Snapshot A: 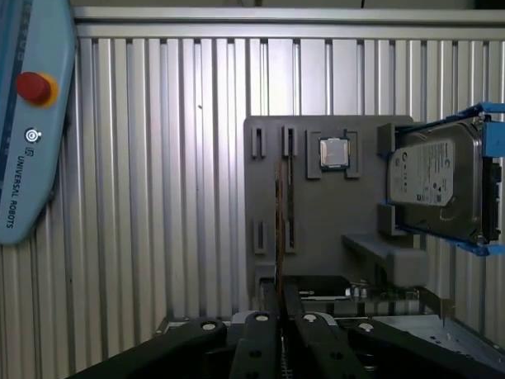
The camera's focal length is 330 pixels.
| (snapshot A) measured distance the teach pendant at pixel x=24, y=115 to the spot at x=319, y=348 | 39.0 cm. |
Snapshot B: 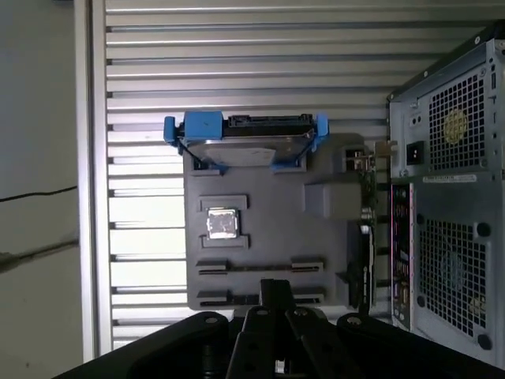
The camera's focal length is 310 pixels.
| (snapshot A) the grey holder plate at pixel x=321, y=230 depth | 39.1 cm. |
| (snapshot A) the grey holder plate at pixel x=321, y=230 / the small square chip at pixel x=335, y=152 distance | 9.4 cm. |
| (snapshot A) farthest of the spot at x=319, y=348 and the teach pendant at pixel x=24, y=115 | The teach pendant at pixel x=24, y=115. |
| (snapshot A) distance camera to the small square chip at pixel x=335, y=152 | 37.7 cm. |
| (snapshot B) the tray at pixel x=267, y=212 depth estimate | 37.1 cm. |
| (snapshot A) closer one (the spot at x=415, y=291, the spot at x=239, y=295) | The spot at x=415, y=291. |
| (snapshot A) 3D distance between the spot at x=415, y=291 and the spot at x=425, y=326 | 10.5 cm. |
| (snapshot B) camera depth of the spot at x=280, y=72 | 37.8 cm. |
